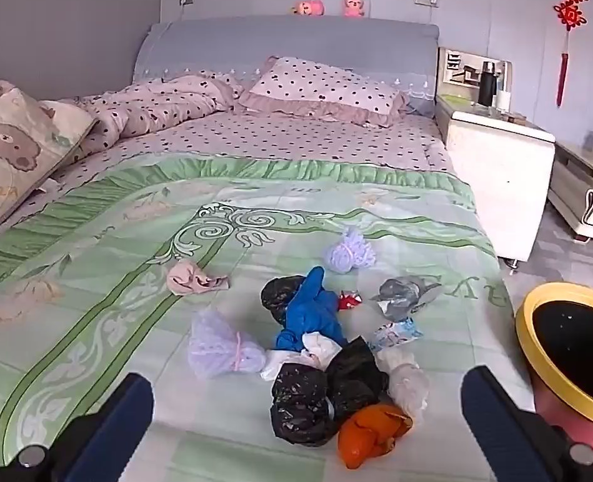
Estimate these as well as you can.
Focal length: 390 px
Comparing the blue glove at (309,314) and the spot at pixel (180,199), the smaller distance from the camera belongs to the blue glove at (309,314).
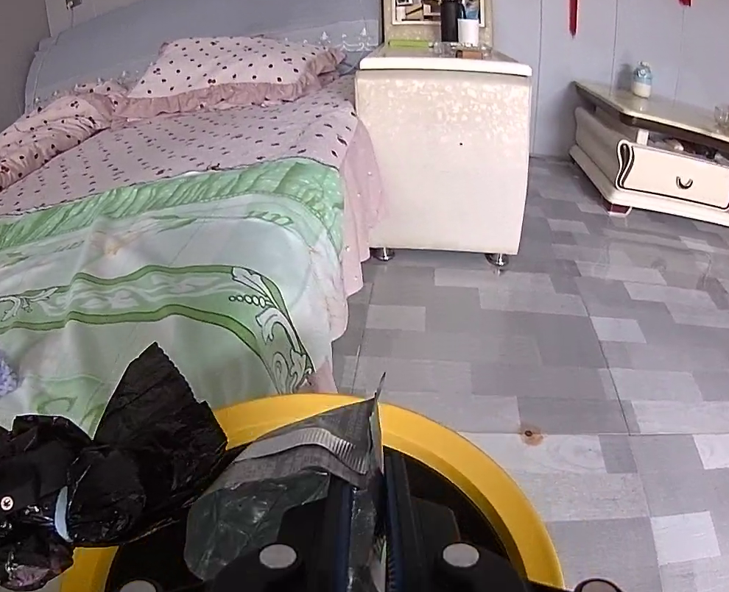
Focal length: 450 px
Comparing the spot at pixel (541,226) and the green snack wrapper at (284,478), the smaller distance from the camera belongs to the green snack wrapper at (284,478).
